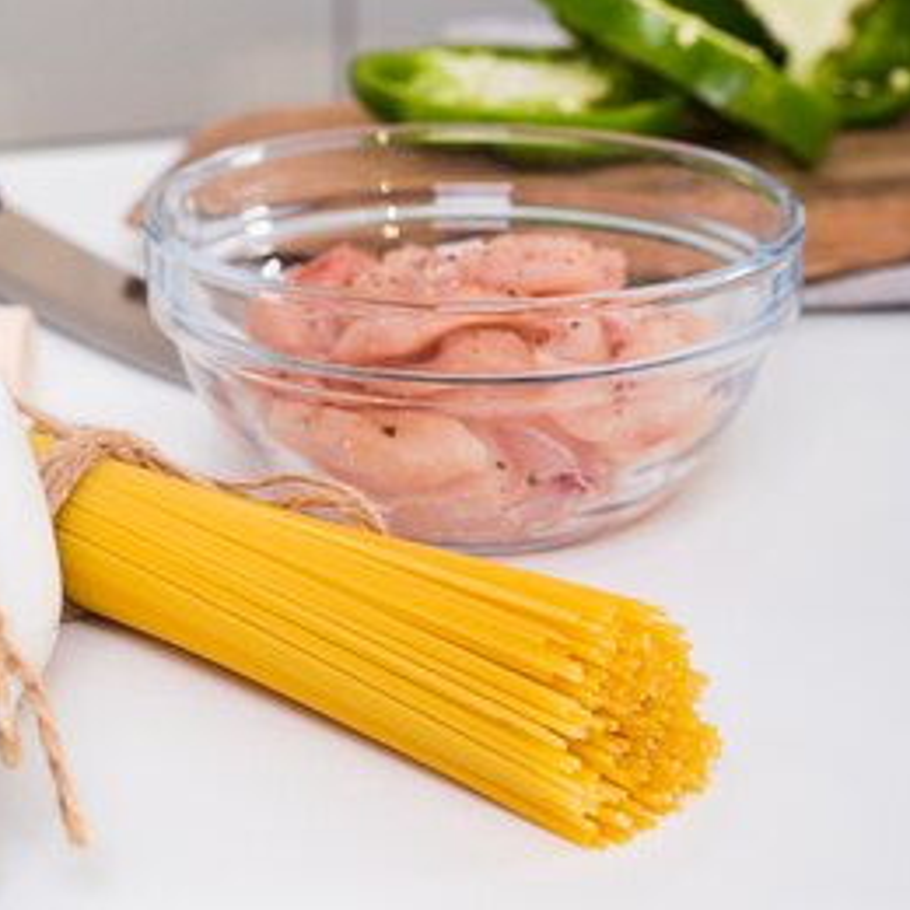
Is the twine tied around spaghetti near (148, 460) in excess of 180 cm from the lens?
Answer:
No
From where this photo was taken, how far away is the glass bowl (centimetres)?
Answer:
94.4
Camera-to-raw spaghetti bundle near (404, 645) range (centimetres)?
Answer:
83.7
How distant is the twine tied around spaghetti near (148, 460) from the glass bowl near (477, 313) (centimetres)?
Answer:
8.8
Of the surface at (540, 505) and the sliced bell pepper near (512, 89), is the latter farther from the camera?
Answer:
Yes
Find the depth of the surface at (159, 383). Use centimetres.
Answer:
108.2
